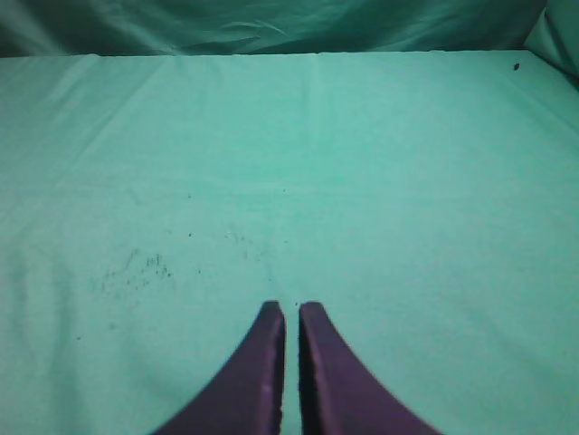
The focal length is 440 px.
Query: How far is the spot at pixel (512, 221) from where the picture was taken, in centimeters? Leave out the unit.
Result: 34.6
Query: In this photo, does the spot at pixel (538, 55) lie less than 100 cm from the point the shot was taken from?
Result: yep
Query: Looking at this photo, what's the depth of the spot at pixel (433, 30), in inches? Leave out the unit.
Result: 25.8
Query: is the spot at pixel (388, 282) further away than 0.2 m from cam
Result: yep
